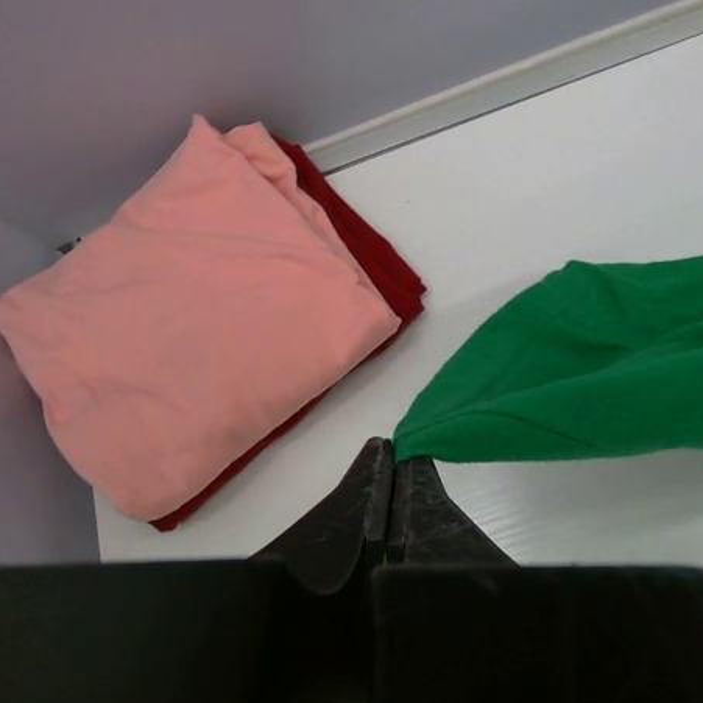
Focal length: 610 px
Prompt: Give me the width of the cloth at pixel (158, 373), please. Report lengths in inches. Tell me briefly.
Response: The span of the cloth at pixel (158, 373) from edge to edge is 8.8 inches.

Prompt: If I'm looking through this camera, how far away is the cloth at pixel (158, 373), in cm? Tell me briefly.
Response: The cloth at pixel (158, 373) is at a depth of 40.7 centimeters.

